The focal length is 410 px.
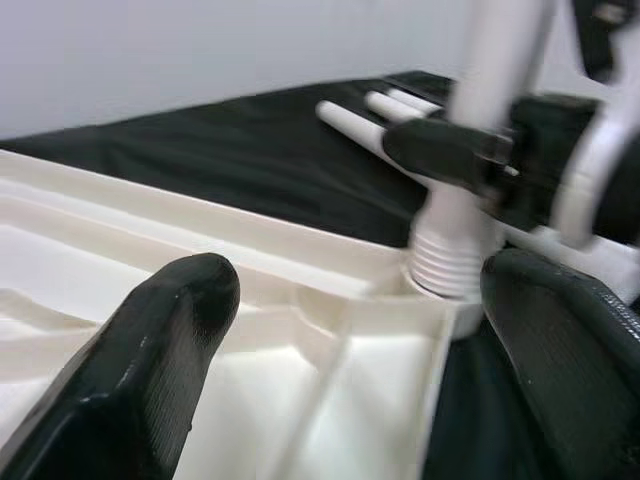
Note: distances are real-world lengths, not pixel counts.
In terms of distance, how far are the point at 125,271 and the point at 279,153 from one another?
215 mm

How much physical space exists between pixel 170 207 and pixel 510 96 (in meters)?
0.239

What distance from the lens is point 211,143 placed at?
434 millimetres

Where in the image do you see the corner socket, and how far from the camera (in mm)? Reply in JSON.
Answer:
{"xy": [445, 268], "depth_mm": 234}

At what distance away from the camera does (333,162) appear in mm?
413

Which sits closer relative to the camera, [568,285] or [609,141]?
[568,285]

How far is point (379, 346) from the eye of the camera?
0.215 metres

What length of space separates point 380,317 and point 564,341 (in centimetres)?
15.5

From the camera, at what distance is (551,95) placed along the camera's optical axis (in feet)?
0.555

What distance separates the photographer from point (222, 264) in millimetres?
93

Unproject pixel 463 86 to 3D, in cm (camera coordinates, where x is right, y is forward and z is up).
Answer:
(6.5, 18.9, 7.2)

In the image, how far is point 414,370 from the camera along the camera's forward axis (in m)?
0.205

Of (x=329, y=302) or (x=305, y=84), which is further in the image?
(x=305, y=84)

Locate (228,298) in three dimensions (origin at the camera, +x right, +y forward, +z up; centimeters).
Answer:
(-2.2, 9.0, -1.3)

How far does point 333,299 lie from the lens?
0.232 metres

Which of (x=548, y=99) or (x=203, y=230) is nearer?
(x=548, y=99)

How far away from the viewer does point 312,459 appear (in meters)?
0.163

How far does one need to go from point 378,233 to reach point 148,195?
7.07 inches
